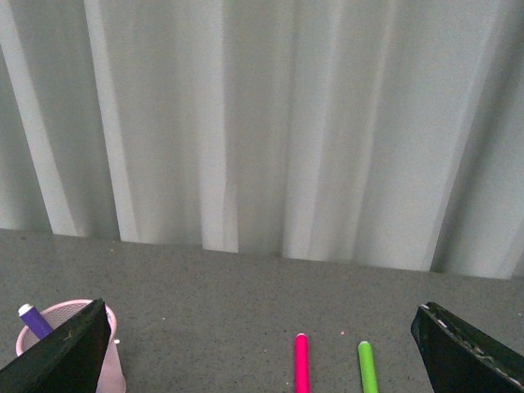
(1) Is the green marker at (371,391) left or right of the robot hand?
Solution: Pretty sure it's right.
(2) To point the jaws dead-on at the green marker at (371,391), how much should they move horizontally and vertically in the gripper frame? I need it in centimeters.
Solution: It's 14.7 cm to the right and 27.5 cm down.
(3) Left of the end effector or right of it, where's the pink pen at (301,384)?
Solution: My answer: right.
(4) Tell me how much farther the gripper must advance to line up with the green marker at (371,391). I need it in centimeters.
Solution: 17.7 cm more.
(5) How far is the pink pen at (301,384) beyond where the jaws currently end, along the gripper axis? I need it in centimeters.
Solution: About 18.9 cm.
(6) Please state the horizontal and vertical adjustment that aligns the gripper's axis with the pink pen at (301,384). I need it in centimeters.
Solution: The sideways and vertical offset from the gripper's axis to the pink pen at (301,384) is 7.5 cm to the right and 27.8 cm down.
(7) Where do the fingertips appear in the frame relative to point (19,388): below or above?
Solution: The fingertips appear above point (19,388) in the frame.
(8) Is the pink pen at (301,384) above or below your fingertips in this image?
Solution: The pink pen at (301,384) appears below the fingertips in the image.
